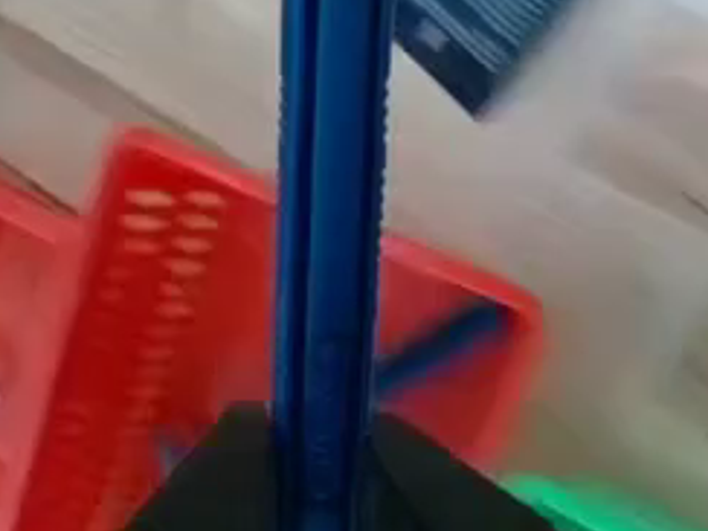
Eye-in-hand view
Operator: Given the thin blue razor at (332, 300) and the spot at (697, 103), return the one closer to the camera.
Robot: the thin blue razor at (332, 300)
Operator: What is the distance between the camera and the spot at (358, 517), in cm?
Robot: 9.4 centimetres or so.
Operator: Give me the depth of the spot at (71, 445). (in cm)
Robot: 25.7 centimetres, roughly.
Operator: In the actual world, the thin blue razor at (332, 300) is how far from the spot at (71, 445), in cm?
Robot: Straight line: 19.0 centimetres.
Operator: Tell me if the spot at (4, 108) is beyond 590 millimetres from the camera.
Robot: No
